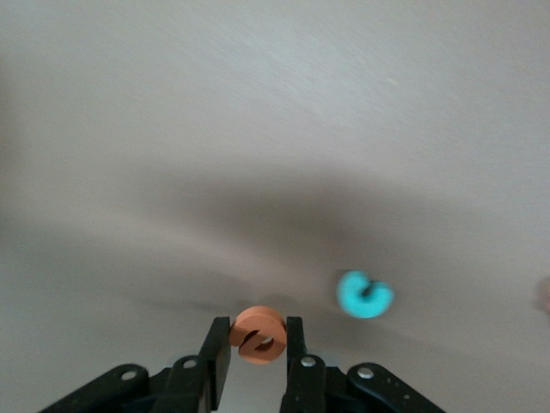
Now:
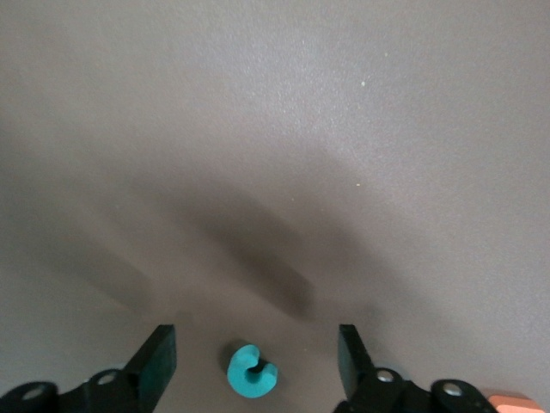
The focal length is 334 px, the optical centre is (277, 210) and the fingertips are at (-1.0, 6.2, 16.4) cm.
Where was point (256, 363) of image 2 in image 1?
[366, 284]
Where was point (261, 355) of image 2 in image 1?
[369, 277]
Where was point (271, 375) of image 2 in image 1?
[384, 290]
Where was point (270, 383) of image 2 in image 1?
[386, 297]
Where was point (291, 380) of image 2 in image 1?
[406, 290]
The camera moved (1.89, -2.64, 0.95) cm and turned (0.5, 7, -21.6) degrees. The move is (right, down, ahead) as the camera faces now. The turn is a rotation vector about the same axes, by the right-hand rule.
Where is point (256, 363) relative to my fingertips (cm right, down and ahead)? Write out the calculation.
In image 1: (366, 284)
Lens distortion: small
Corrected for the turn = (366, 284) rotated by (-0.5, -7, 21.6) degrees = (291, 305)
Shift in y = 305 - 363 = -58 px
Pixels from centre = 305 - 210 = 95 px
Depth = (focal length × move down - pixels from centre × move ahead) / shift = (334 × (-2.64) - 95 × 0.95) / (-58) = (-881.76 - 90.25) / (-58) = -972.01 / (-58) = 16.8 cm
Right of the camera = (x - centre x) × depth / focal length = (256 - 277) × 16.8 / 334 = -1.1 cm
Down from the camera = (y - centre y) × depth / focal length = (363 - 210) × 16.8 / 334 = 7.7 cm
From the fingertips = (right, down, depth) - fingertips = (-1.1, 7.7, 16.8) - (-1.0, 6.2, 16.4) = (-0.1, 1.5, 0.4) cm
Is that point where the fingertips would close? maybe
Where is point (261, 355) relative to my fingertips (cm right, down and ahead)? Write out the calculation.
In image 1: (369, 277)
Lens distortion: small
Corrected for the turn = (369, 277) rotated by (-0.5, -7, 21.6) degrees = (297, 300)
Shift in y = 300 - 355 = -55 px
Pixels from centre = 300 - 210 = 90 px
Depth = (focal length × move down - pixels from centre × move ahead) / shift = (334 × (-2.64) - 90 × 0.95) / (-55) = (-881.76 - 85.5) / (-55) = -967.26 / (-55) = 17.6 cm
Right of the camera = (x - centre x) × depth / focal length = (261 - 277) × 17.6 / 334 = -0.8 cm
Down from the camera = (y - centre y) × depth / focal length = (355 - 210) × 17.6 / 334 = 7.6 cm
From the fingertips = (right, down, depth) - fingertips = (-0.8, 7.6, 17.6) - (-1.0, 6.2, 16.4) = (0.2, 1.4, 1.2) cm
Is that point where the fingertips would close? maybe
